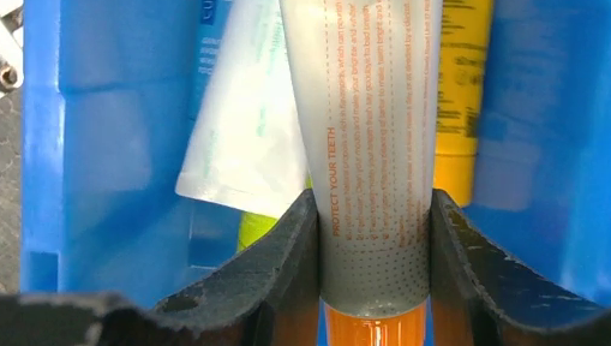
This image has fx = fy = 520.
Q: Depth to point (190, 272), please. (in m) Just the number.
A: 0.25
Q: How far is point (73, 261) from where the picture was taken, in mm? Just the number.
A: 148
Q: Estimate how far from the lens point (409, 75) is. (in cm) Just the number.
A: 11
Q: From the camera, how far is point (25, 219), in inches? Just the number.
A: 6
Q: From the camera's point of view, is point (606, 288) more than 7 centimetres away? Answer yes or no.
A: Yes
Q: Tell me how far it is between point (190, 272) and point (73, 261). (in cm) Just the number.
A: 10
